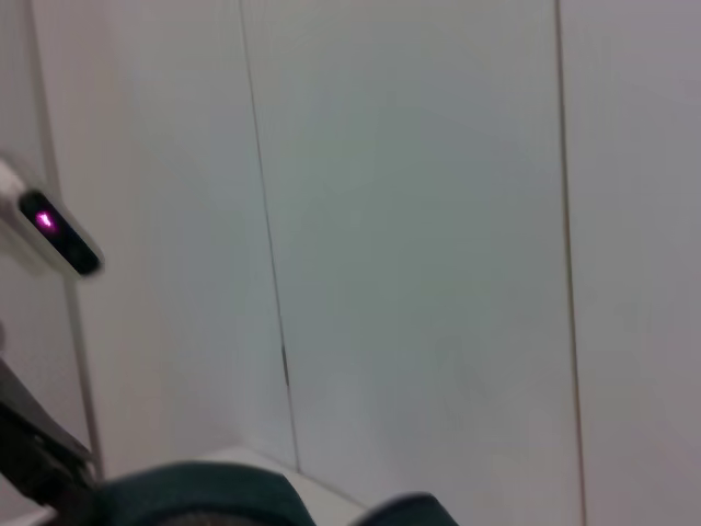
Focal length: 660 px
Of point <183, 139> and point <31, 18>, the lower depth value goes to point <183, 139>.
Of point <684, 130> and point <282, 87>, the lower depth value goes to point <684, 130>.
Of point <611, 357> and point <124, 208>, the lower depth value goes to point <611, 357>.
